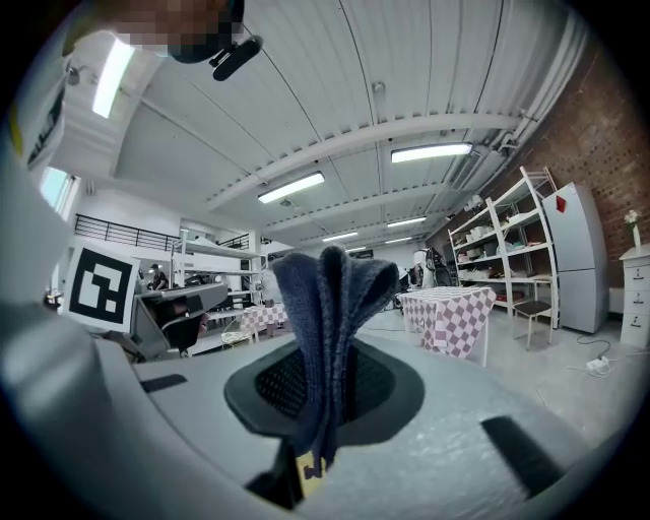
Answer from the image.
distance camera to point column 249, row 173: 220.9 cm
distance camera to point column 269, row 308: 207.9 cm
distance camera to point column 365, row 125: 160.2 cm
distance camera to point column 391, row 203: 387.6 cm
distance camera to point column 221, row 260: 577.4 cm
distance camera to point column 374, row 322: 330.1 cm
